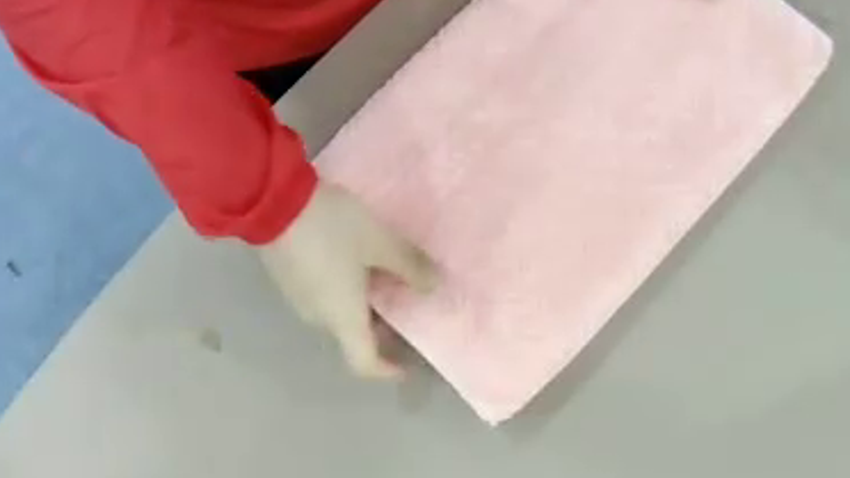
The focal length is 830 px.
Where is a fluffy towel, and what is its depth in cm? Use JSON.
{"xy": [570, 124], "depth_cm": 61.2}
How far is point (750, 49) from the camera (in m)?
0.614
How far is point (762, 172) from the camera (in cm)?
63.2
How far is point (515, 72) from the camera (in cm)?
61.9
